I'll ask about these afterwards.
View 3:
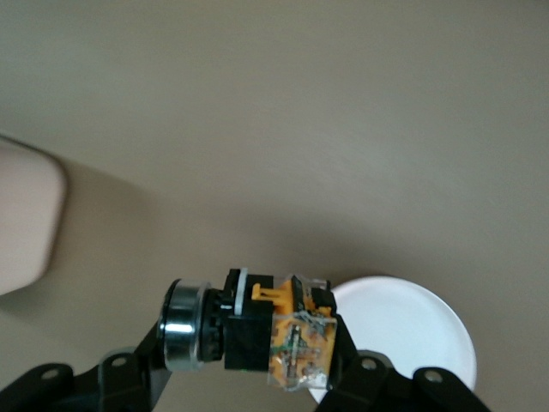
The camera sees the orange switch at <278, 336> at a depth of 12.3 cm.
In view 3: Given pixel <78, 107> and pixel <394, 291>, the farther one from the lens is pixel <78, 107>.
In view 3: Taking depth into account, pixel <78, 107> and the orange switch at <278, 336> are 47.4 cm apart.
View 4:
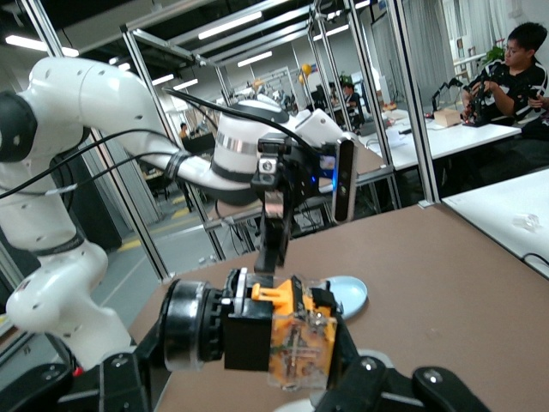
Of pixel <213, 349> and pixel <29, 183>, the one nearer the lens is pixel <213, 349>.
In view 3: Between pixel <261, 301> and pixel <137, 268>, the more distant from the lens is pixel <137, 268>.
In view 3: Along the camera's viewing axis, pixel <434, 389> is 9.7 cm out.
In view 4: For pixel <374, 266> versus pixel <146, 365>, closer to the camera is pixel <146, 365>.
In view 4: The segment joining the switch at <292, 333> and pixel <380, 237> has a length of 111.1 cm.
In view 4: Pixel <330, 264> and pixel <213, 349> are 102.2 cm apart.
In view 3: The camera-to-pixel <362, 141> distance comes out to 38.1 cm.
